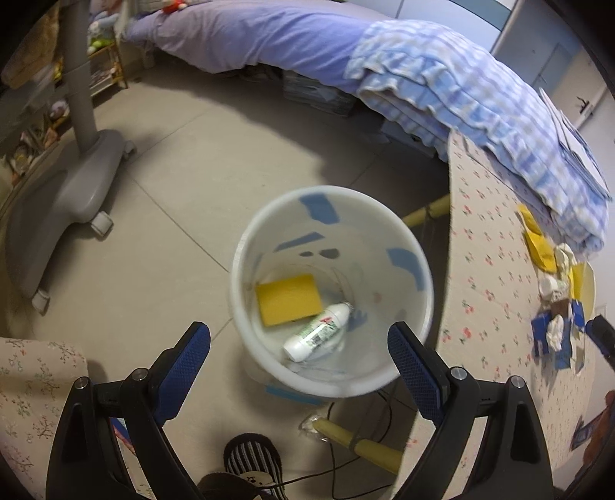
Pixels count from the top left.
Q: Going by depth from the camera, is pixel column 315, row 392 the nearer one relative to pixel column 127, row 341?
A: Yep
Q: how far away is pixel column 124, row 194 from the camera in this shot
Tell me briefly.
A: Estimated at 53.3 centimetres.
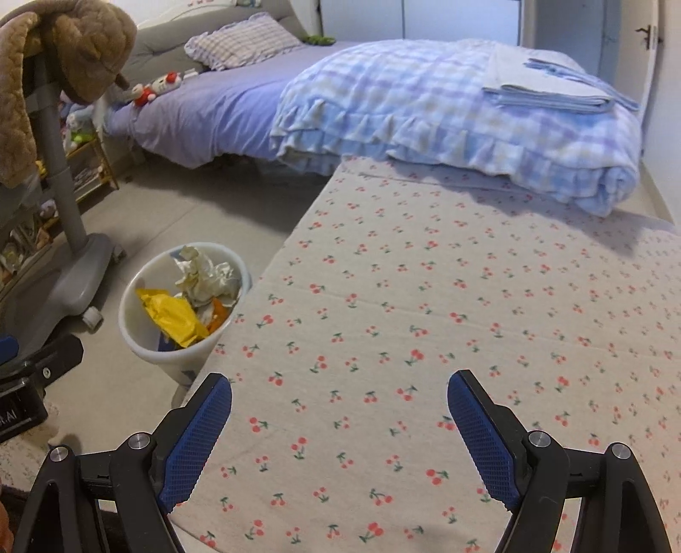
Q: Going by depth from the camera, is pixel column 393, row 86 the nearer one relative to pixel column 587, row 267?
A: Nope
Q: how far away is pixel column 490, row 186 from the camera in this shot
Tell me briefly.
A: Estimated at 44.2 centimetres.
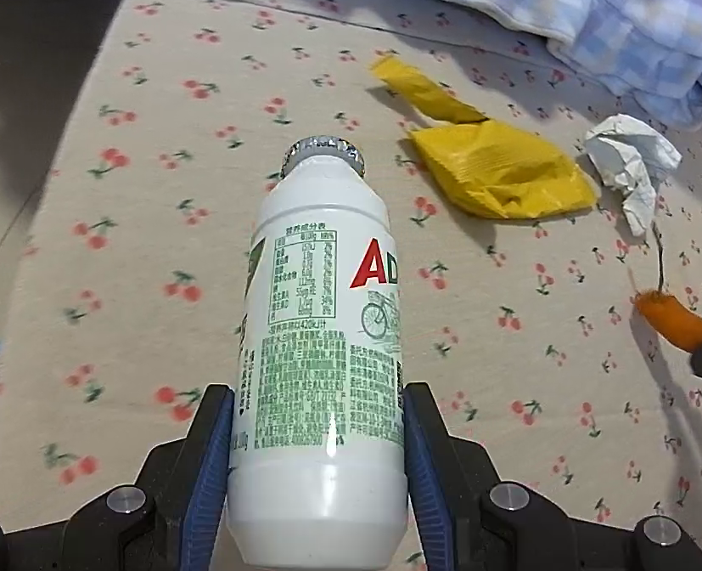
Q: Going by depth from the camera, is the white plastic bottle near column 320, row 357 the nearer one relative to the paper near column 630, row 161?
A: Yep
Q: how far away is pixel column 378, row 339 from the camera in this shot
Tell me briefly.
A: Estimated at 11.1 centimetres.
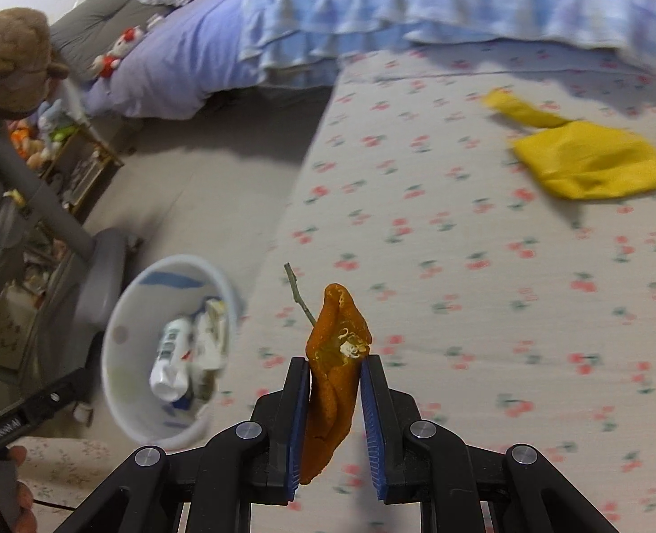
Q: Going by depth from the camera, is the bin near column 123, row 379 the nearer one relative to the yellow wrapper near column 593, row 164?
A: Nope
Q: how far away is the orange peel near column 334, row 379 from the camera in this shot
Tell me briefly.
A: Estimated at 10.4 centimetres.
